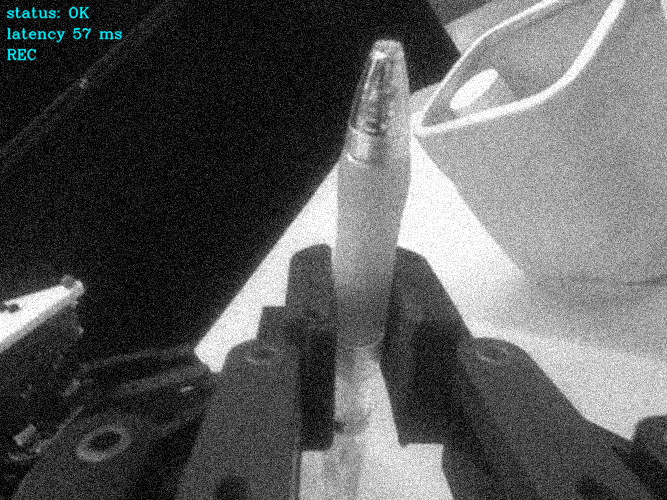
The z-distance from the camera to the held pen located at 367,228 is 78 millimeters.
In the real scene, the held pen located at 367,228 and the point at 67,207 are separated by 1202 millimeters, point to point.
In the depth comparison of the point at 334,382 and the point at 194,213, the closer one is the point at 334,382.
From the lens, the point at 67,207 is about 1079 millimeters away.
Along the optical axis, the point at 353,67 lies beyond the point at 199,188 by 208 millimeters.
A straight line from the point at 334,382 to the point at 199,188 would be 1232 millimeters long.
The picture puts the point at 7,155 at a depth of 1019 millimeters.
